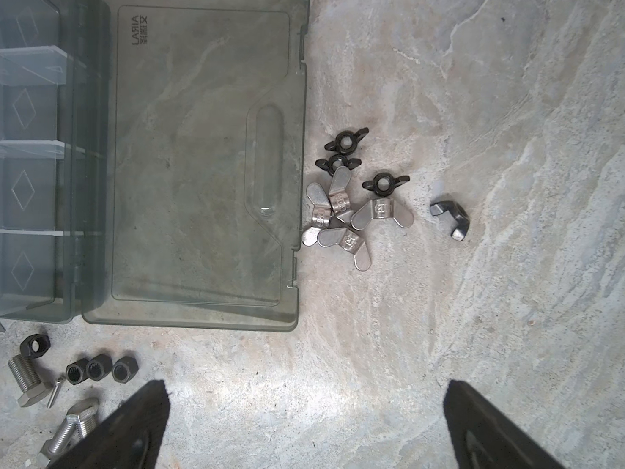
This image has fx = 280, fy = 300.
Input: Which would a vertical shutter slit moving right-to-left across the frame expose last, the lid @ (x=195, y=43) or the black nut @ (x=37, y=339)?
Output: The black nut
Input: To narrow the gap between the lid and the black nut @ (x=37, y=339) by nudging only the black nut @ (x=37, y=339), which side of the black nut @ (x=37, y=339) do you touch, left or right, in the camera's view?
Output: Left
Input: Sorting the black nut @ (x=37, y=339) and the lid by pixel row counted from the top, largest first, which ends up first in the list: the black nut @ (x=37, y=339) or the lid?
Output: The black nut
